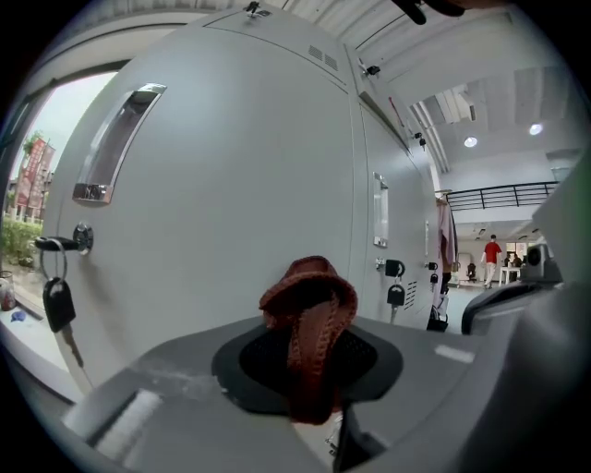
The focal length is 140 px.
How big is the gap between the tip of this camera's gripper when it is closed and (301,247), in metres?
0.048

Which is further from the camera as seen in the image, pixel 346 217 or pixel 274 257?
pixel 346 217

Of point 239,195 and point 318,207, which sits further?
point 318,207

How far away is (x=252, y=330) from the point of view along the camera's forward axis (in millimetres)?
70

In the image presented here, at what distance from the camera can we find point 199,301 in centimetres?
7.5

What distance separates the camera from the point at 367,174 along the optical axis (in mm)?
168

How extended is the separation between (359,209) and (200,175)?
0.157m

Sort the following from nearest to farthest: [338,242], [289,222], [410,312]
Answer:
[289,222] < [338,242] < [410,312]

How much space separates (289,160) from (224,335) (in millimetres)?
133

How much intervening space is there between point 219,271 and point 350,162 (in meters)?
0.175

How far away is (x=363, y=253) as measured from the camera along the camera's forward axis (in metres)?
0.157

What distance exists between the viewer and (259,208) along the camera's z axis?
0.317 feet

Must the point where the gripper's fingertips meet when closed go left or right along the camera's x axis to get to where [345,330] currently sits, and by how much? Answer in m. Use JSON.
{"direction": "right", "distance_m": 0.017}

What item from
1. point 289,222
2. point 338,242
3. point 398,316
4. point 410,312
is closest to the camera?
point 289,222

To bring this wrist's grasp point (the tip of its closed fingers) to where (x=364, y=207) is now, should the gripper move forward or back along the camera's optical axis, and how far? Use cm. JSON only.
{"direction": "forward", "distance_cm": 4.9}

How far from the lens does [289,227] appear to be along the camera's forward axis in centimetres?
10.8

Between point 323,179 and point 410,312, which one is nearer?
point 323,179

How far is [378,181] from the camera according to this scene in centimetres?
18.1

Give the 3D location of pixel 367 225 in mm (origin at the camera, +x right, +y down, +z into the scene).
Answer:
(84, -17, 162)

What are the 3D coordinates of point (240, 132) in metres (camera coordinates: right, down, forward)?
(-0.045, -0.083, 0.088)

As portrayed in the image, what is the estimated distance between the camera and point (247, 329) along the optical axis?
0.070m

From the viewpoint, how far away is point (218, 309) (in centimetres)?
8.1

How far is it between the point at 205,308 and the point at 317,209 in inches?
4.57

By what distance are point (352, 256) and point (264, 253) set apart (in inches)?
3.78

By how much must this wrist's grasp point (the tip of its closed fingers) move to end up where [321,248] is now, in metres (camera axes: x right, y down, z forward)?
(0.013, -0.045, 0.014)

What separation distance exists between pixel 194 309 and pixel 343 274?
0.133 meters

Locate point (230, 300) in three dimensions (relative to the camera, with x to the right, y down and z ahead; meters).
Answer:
(-0.047, 0.042, 0.085)
